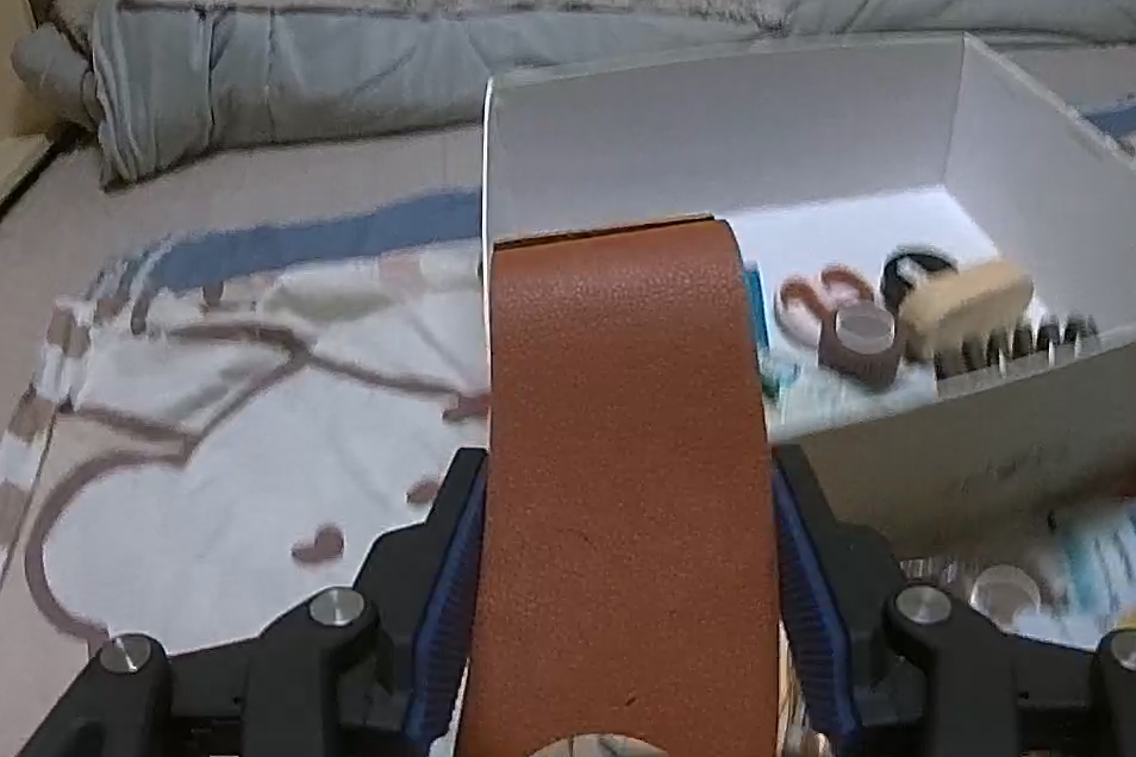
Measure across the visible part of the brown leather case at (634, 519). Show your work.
True size ≈ 4.0 cm
Endpoints: (486, 509), (773, 530)
Size in the image = √((773 - 486)² + (530 - 509)²) = 288 px
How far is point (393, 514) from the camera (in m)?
0.312
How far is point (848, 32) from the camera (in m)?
0.754
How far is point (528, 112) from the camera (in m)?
0.402
